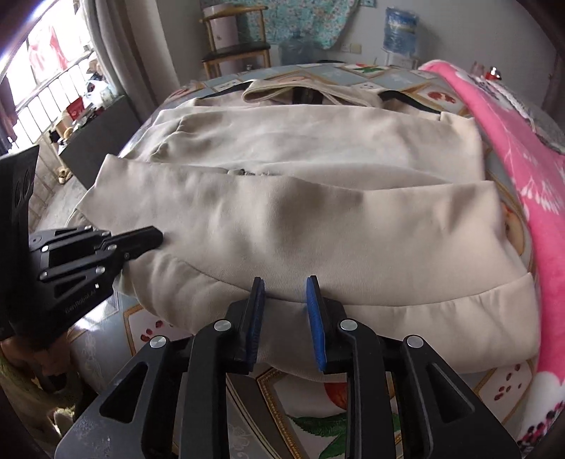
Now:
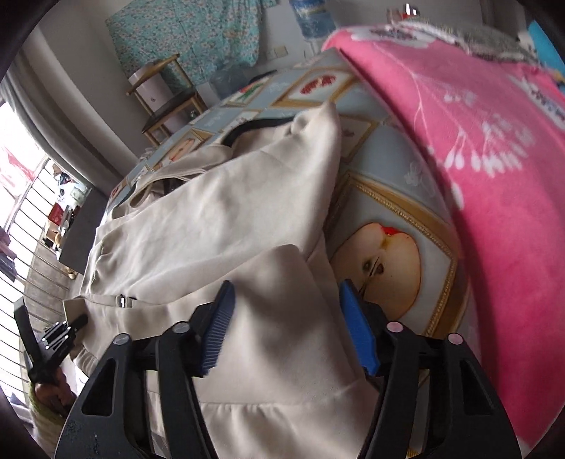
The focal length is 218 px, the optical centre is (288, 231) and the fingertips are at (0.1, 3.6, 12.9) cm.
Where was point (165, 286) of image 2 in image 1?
[352, 173]
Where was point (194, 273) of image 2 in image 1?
[397, 174]
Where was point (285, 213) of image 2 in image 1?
[462, 170]
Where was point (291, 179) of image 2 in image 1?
[455, 151]
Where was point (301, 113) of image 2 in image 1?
[445, 112]
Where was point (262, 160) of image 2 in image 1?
[430, 126]
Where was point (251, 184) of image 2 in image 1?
[424, 138]
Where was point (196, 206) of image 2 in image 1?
[363, 128]
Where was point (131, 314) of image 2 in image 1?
[296, 185]
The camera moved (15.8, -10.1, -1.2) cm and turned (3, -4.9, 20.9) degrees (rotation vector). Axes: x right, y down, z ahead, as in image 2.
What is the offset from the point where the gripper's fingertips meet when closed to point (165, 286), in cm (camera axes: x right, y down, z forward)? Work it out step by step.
Same point in image 1: (352, 173)
Lens distortion: too large to triangulate
Estimated depth ≈ 16.1 cm
Right of the camera ≈ -10.6 cm
Down from the camera ≈ 4.7 cm
From the fingertips = (right, down, depth) − fingertips = (-10.6, 4.7, 16.1) − (0.1, 3.6, 12.9) = (-10.7, 1.1, 3.2) cm
Between the fingers? no
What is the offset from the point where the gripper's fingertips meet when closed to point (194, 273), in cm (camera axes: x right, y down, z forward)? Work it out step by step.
Same point in image 1: (397, 174)
Lens distortion: too large to triangulate
Estimated depth ≈ 15.7 cm
Right of the camera ≈ -7.3 cm
Down from the camera ≈ 3.2 cm
From the fingertips = (right, down, depth) − fingertips = (-7.3, 3.2, 15.7) − (0.1, 3.6, 12.9) = (-7.4, -0.4, 2.8) cm
Between the fingers? no
